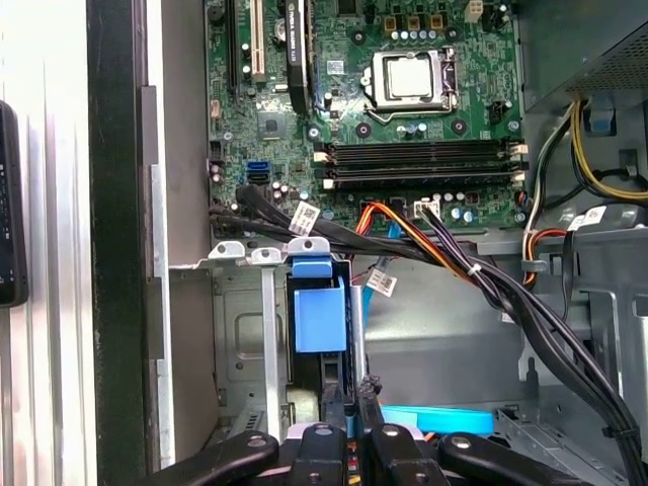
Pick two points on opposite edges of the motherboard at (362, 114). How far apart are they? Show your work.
Actual size ≈ 24.4 cm
Endpoints: (209, 114), (519, 114)
Size in pixels = 519 - 209 = 310 px
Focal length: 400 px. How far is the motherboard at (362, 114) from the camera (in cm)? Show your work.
Distance from the camera = focal length · actual size / size in pixels = 400 · 24.4 / 310 = 31.5 cm
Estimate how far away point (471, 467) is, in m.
0.10
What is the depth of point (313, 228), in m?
0.24
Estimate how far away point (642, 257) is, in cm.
20.0
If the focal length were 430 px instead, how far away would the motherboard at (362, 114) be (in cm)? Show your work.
Distance from the camera = focal length · actual size / size in pixels = 430 · 24.4 / 310 = 33.8 cm
